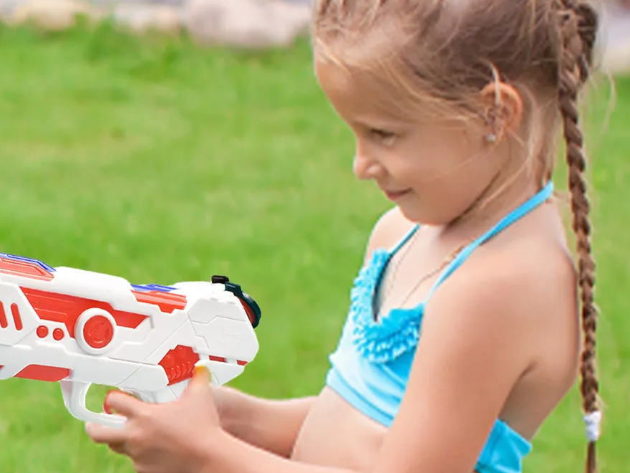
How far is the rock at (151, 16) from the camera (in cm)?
826.6
